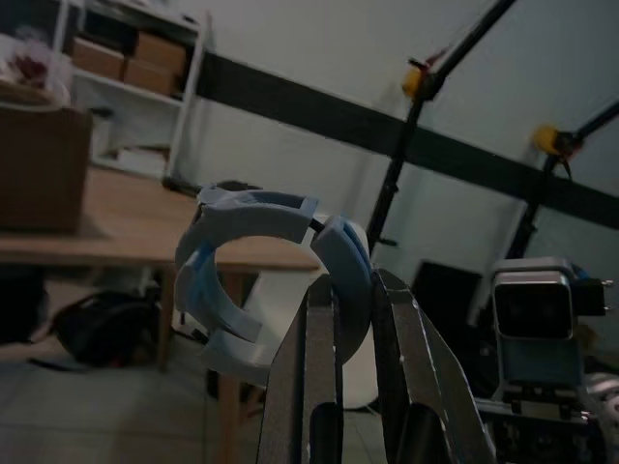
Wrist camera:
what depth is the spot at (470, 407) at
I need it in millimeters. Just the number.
66
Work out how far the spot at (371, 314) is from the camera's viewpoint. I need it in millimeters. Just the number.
98
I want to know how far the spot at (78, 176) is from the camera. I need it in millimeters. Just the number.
565
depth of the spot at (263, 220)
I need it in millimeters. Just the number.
102
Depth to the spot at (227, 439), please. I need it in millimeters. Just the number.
852
